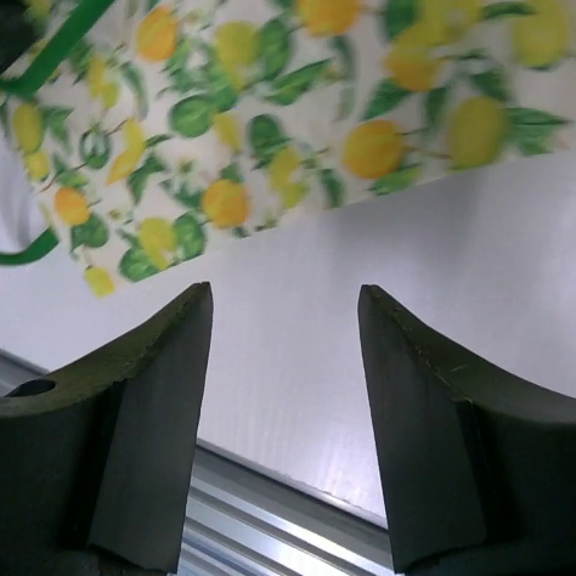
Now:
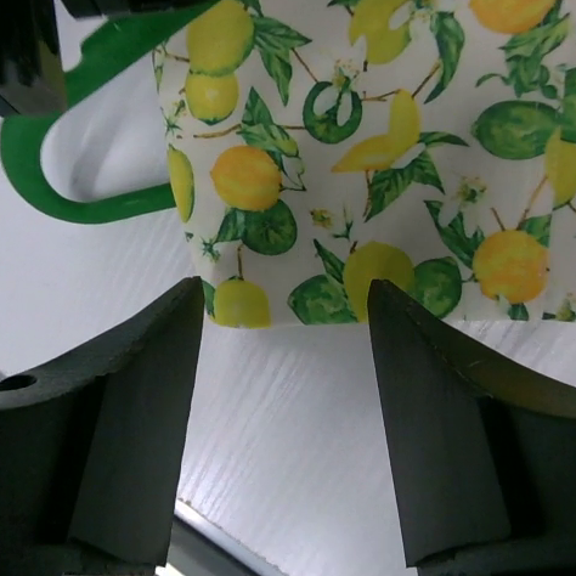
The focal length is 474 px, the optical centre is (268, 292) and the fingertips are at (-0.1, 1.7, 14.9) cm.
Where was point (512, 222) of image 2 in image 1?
[214, 176]
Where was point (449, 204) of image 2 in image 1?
[175, 179]
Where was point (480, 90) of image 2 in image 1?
[162, 101]
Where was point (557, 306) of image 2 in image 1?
[261, 220]
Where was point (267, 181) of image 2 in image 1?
[81, 203]
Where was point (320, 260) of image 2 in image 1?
[125, 240]
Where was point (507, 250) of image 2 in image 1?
[220, 194]
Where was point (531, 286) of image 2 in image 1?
[242, 212]
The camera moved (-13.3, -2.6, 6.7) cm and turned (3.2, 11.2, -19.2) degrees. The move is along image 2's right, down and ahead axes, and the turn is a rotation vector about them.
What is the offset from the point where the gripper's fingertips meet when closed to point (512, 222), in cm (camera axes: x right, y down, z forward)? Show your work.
Same point in image 1: (214, 176)
Lens distortion: small
Corrected for the turn = (214, 176) rotated by (-3.2, -11.2, 19.2) degrees = (158, 173)
Shift in x = 158 - 512 = -354 px
Pixels from centre = 158 - 268 = -110 px
Depth = (focal length × move right - pixels from centre × move ahead) / shift = (474 × (-13.3) - (-110) × 6.7) / (-354) = (-6304.2 - (-737)) / (-354) = -5567.2 / (-354) = 15.7 cm
Right of the camera ≈ 8.3 cm
Down from the camera ≈ -2.3 cm
Offset = (right, down, depth) - fingertips = (8.3, -2.3, 15.7) - (-0.1, 1.7, 14.9) = (8.4, -4.0, 0.8) cm
Is that point where the fingertips would close? no
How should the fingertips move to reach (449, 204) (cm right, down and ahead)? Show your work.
Same point in image 1: (175, 179)
Lens distortion: small
Corrected for the turn = (175, 179) rotated by (-3.2, -11.2, 19.2) degrees = (118, 160)
Shift in x = 118 - 449 = -331 px
Pixels from centre = 118 - 268 = -150 px
Depth = (focal length × move right - pixels from centre × move ahead) / shift = (474 × (-13.3) - (-150) × 6.7) / (-331) = (-6304.2 - (-1005)) / (-331) = -5299.2 / (-331) = 16.0 cm
Right of the camera = (x - centre x) × depth / focal length = (449 - 268) × 16.0 / 474 = 6.1 cm
Down from the camera = (y - centre y) × depth / focal length = (204 - 292) × 16.0 / 474 = -3.0 cm
Offset = (right, down, depth) - fingertips = (6.1, -3.0, 16.0) - (-0.1, 1.7, 14.9) = (6.2, -4.7, 1.1) cm
Is that point where the fingertips would close? no
